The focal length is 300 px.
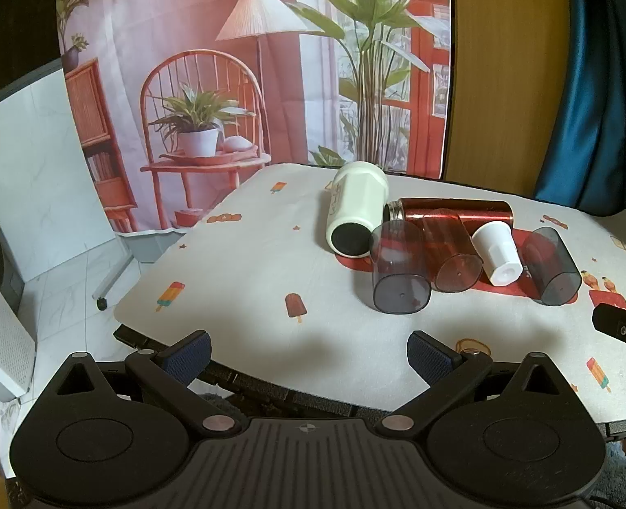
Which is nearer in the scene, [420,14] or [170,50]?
[420,14]

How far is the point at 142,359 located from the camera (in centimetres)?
8.6

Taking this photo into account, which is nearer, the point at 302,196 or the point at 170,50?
the point at 302,196

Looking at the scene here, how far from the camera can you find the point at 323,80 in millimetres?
695

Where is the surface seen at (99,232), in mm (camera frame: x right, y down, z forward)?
(-1141, -123, 1344)

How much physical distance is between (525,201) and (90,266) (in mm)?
1738

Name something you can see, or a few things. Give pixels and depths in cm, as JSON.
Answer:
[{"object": "tiled floor", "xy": [69, 280], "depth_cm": 116.3}]

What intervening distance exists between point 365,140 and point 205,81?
0.477 meters

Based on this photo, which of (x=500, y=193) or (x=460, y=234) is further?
(x=500, y=193)

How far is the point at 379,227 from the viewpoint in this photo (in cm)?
36.2

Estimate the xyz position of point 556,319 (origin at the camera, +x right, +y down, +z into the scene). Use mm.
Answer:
(312, 80, 292)

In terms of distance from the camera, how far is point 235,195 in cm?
58.0

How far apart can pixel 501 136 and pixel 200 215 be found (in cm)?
94.5

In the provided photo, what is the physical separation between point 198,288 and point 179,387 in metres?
0.318

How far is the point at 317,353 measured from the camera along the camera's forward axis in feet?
0.960

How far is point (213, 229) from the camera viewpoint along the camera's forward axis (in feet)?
1.587

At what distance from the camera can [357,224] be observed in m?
0.367

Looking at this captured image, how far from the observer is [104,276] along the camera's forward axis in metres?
1.167
